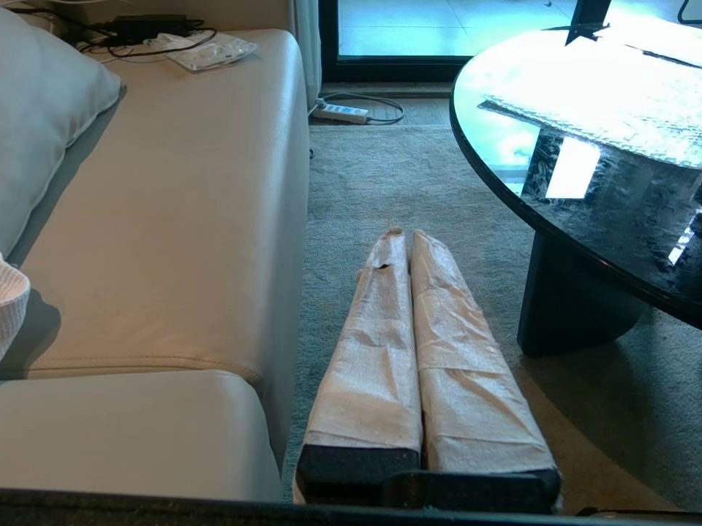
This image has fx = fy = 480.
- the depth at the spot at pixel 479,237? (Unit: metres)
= 1.149
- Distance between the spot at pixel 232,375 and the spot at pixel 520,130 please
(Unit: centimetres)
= 50.0
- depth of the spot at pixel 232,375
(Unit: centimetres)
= 39.0
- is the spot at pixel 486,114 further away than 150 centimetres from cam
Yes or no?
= no
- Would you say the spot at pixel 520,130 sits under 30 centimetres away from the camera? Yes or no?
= no
